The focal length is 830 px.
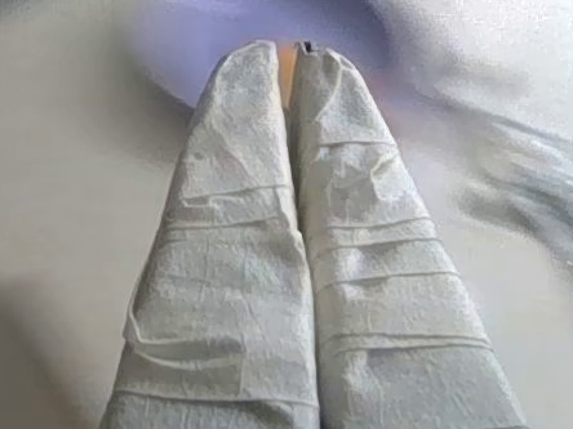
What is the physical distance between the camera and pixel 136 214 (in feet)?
1.650

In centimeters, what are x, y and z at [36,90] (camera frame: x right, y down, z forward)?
(-16.8, -8.3, 54.5)

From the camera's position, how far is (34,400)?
16.83 inches

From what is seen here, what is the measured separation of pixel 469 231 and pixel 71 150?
254 millimetres

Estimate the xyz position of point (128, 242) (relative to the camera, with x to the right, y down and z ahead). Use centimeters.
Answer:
(-9.4, 1.6, 49.1)

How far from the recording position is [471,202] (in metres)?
0.554

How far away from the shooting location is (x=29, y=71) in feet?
1.816

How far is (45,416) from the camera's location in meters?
0.425

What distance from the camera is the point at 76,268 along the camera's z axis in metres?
0.475

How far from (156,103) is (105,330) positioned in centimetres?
17.1

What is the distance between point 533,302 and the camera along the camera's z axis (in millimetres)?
518

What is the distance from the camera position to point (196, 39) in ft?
1.954

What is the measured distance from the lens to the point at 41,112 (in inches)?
21.09

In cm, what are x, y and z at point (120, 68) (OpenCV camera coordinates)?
(-11.6, -10.2, 56.9)
